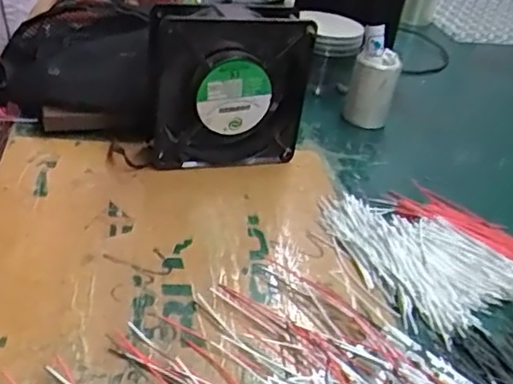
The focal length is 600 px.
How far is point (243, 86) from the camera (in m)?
0.447
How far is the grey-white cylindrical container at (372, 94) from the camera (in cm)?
55.5
